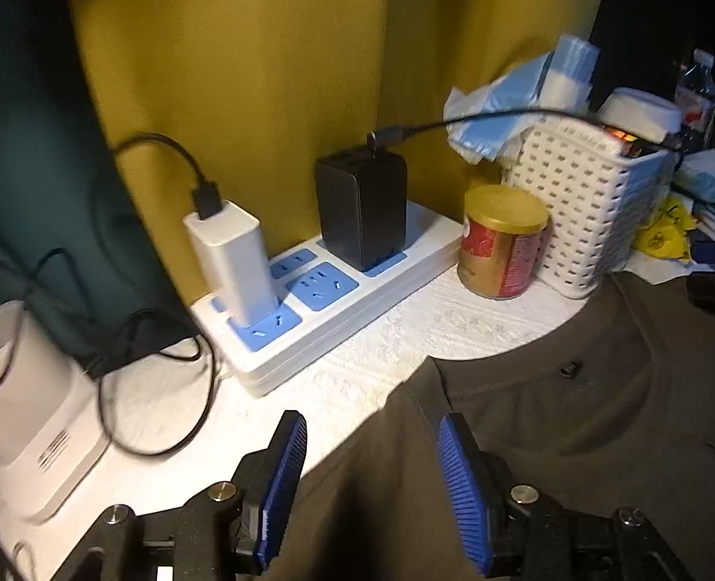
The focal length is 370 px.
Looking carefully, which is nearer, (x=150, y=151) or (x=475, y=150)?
(x=150, y=151)

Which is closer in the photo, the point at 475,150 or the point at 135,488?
the point at 135,488

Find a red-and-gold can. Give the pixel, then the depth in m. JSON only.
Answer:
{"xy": [502, 243], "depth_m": 0.213}

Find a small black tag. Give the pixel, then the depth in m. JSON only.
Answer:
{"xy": [570, 368], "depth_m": 0.187}

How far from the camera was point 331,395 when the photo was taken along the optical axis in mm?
193

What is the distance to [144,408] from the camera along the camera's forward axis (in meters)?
0.185

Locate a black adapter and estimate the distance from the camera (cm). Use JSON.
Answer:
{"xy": [362, 207], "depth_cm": 19.7}

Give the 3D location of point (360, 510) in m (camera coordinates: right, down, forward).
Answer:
(0.000, 0.094, 0.139)

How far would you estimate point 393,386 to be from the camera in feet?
0.642

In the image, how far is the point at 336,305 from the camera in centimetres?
20.7

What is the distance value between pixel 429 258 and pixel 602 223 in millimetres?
119

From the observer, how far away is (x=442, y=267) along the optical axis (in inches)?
10.23

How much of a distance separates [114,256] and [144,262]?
0.020m

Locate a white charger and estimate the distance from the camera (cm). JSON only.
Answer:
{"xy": [232, 255], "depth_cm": 16.8}

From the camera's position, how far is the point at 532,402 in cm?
17.4

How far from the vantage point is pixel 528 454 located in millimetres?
151

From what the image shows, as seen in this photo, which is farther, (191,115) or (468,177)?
(468,177)

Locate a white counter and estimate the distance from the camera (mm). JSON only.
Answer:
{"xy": [377, 346], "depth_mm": 217}

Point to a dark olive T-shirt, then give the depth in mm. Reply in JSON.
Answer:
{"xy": [647, 473], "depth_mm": 130}

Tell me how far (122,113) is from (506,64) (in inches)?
9.18

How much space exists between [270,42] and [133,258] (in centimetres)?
13.8

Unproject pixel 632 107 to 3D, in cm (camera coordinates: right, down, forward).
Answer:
(20.7, -14.8, 20.1)

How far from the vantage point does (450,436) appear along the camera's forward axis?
102mm
